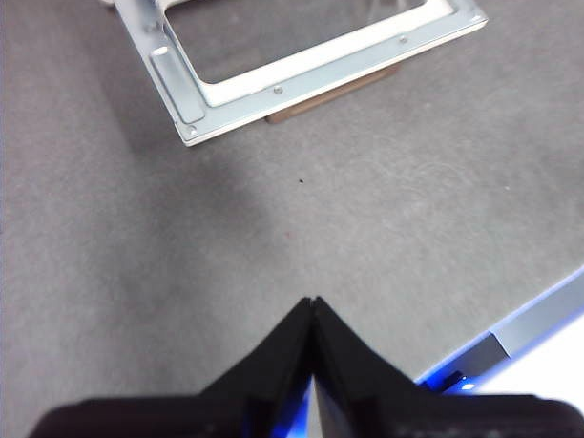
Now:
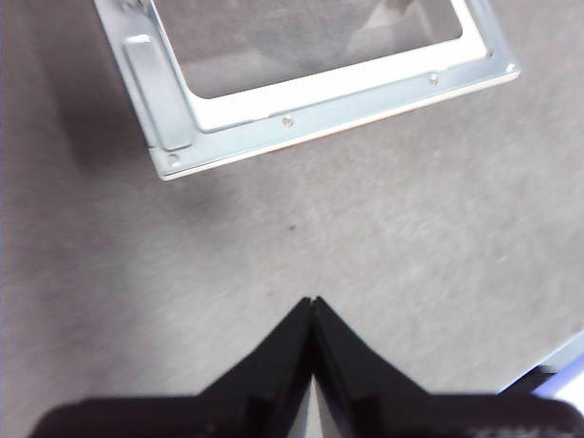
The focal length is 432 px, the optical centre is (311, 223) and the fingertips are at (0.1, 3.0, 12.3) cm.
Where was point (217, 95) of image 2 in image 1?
[221, 80]
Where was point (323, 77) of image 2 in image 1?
[305, 53]
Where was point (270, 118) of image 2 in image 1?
[264, 90]
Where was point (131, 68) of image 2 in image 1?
[156, 70]
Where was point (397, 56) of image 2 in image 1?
[368, 27]
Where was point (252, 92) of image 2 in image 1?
[248, 73]
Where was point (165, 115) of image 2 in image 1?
[183, 99]
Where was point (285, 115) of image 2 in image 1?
[276, 86]
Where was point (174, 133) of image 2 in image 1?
[191, 110]
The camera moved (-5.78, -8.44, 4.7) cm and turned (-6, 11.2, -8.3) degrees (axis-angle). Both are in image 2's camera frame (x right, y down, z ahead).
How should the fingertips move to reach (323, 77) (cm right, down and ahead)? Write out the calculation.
In image 1: (305, 53)
Lens distortion: small
Corrected for the turn = (305, 53) rotated by (6, -11.2, 8.3) degrees = (247, -10)
Disparity in y = -10 − 77 = -87 px
Pixels from centre = -10 − 223 = -233 px
Depth = (focal length × move down − pixels from centre × move ahead) / disparity = (432 × (-8.44) − (-233) × 4.7) / (-87) = (-3646.08 − (-1095.1)) / (-87) = -2550.98 / (-87) = 29.3 cm
Right of the camera = (x − centre x) × depth / focal length = (323 − 311) × 29.3 / 432 = 0.8 cm
Down from the camera = (y − centre y) × depth / focal length = (77 − 223) × 29.3 / 432 = -9.9 cm
Offset = (right, down, depth) − fingertips = (0.8, -9.9, 29.3) − (0.1, 3.0, 12.3) = (0.7, -12.9, 17.0) cm
Is that point where the fingertips would close? no
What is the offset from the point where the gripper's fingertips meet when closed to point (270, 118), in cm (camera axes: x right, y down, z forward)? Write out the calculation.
In image 1: (264, 90)
Lens distortion: small
Corrected for the turn = (264, 90) rotated by (6, -11.2, 8.3) degrees = (197, 20)
Disparity in y = 20 − 118 = -98 px
Pixels from centre = 20 − 223 = -203 px
Depth = (focal length × move down − pixels from centre × move ahead) / disparity = (432 × (-8.44) − (-203) × 4.7) / (-98) = (-3646.08 − (-954.1)) / (-98) = -2691.98 / (-98) = 27.5 cm
Right of the camera = (x − centre x) × depth / focal length = (270 − 311) × 27.5 / 432 = -2.6 cm
Down from the camera = (y − centre y) × depth / focal length = (118 − 223) × 27.5 / 432 = -6.7 cm
Offset = (right, down, depth) − fingertips = (-2.6, -6.7, 27.5) − (0.1, 3.0, 12.3) = (-2.7, -9.7, 15.2) cm
Is that point where the fingertips would close? no
